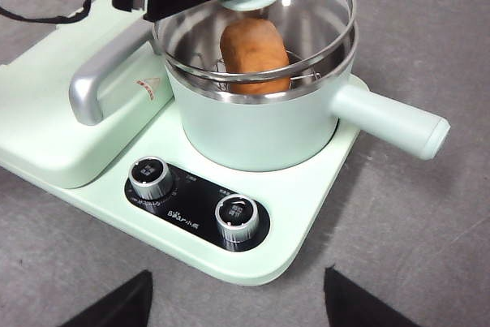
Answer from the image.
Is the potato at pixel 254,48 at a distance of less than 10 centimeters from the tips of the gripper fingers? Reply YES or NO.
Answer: NO
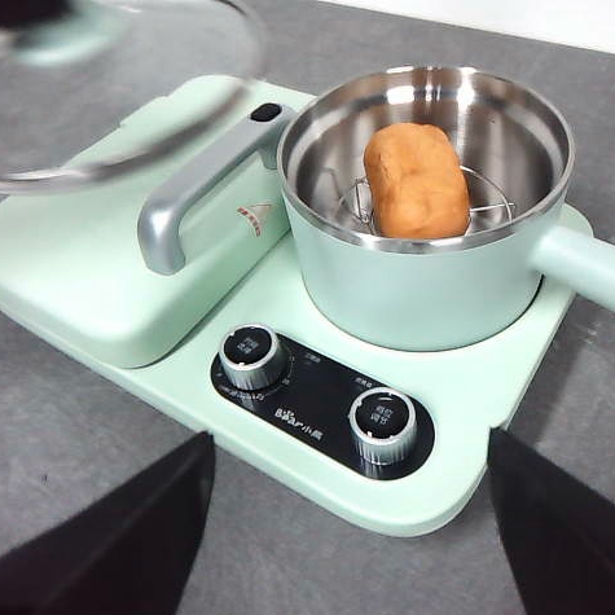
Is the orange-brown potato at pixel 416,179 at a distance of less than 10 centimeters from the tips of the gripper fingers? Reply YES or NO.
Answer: NO
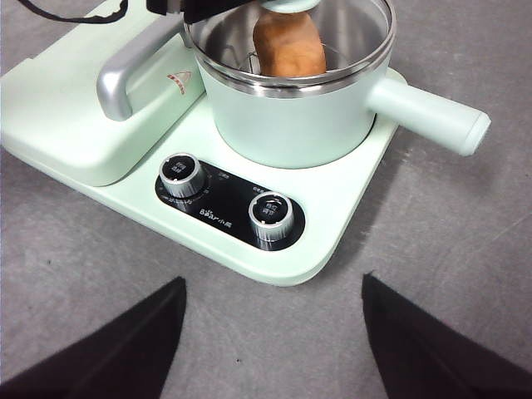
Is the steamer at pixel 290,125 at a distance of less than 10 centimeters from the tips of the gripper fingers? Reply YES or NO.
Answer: NO
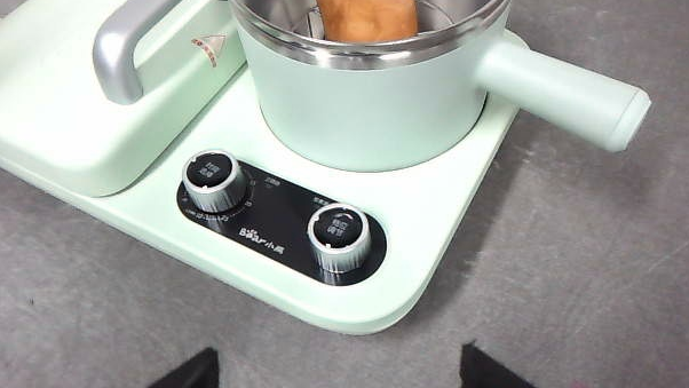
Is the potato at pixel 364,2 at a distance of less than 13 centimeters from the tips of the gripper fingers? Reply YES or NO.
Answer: NO
